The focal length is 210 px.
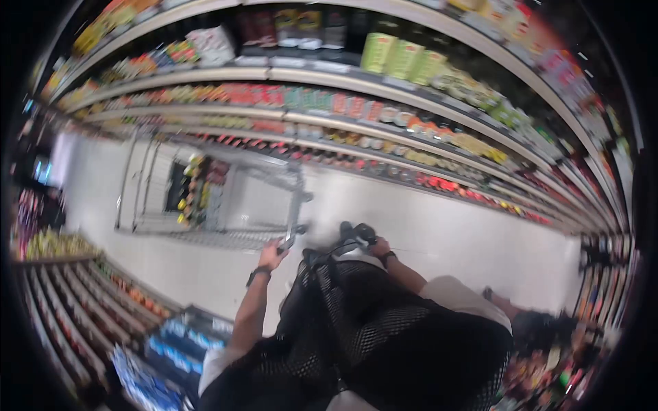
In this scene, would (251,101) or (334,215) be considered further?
(334,215)

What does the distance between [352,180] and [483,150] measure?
0.92 m

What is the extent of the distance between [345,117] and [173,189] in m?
0.87

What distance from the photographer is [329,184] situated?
4.948ft

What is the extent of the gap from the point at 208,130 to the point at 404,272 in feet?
4.48

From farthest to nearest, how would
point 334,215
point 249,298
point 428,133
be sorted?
point 334,215
point 428,133
point 249,298

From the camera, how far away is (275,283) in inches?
55.21

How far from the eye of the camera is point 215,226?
1067mm

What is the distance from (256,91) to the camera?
70.2 centimetres

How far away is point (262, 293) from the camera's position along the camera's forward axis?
20.90 inches

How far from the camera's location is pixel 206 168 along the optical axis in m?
0.94

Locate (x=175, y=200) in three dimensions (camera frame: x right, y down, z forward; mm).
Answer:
(-741, -4, 842)

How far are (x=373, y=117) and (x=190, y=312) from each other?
6.175 feet

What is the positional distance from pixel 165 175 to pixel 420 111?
1.13m

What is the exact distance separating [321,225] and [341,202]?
22.8 cm

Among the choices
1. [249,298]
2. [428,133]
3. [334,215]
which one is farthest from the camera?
[334,215]

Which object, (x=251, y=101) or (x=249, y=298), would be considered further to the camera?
(x=251, y=101)

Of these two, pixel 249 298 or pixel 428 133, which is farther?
pixel 428 133

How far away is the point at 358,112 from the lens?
753mm

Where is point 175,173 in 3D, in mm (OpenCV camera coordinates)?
(-741, -136, 837)

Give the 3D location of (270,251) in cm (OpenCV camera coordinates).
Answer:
(-19.6, 17.3, 69.9)

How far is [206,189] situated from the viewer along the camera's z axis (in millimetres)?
952

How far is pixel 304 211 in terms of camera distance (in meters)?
1.58
